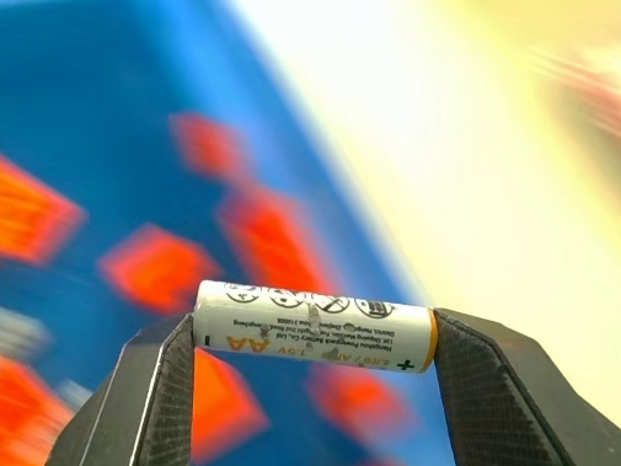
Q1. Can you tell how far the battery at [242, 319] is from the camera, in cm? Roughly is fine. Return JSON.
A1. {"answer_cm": 10}

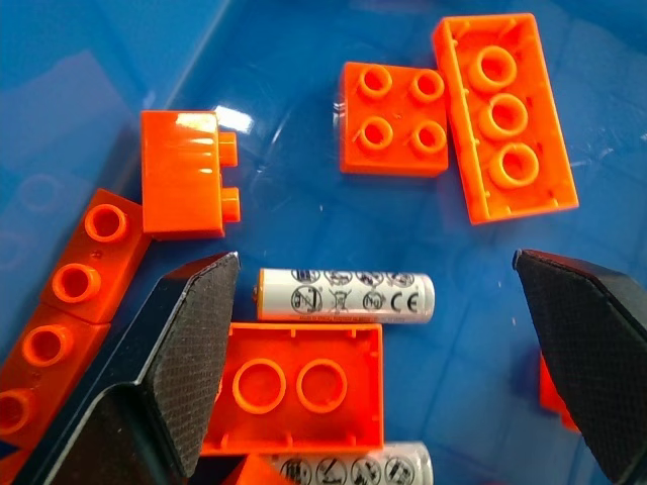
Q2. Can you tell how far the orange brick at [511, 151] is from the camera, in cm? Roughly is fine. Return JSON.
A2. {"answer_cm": 12}

